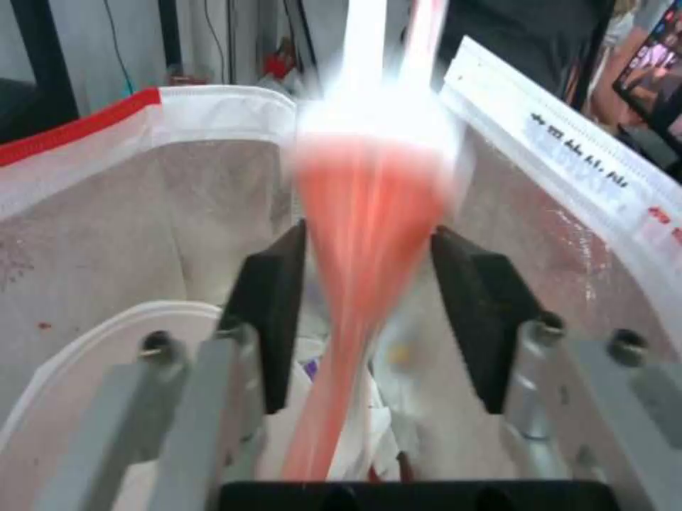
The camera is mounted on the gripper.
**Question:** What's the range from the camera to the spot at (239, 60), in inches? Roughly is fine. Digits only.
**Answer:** 73

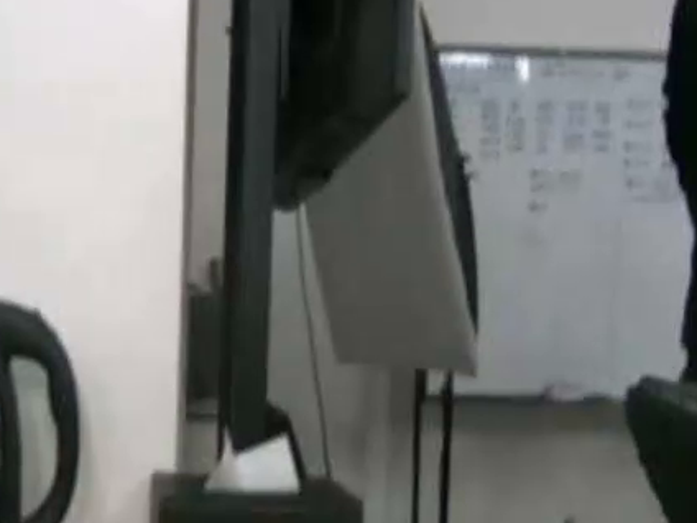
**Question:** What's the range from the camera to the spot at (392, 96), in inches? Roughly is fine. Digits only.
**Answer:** 33

